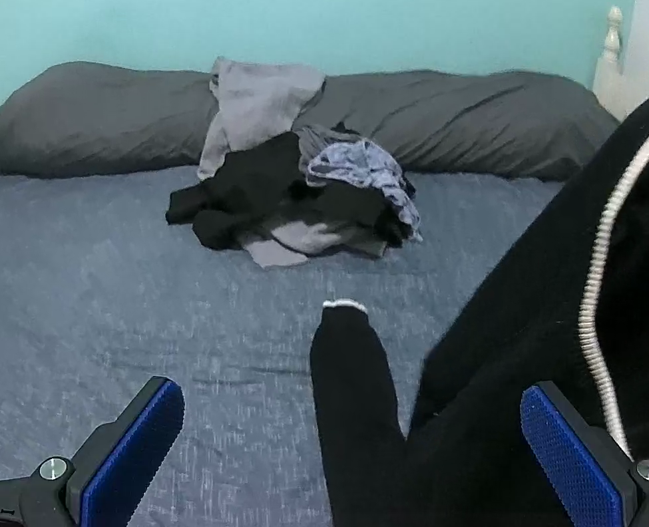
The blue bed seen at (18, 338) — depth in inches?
Around 17.0 inches.

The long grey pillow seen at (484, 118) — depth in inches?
Around 35.2 inches.

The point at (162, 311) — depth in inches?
Around 20.2 inches.

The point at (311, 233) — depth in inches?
Around 25.3 inches.

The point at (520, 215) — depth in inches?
Around 31.4 inches.

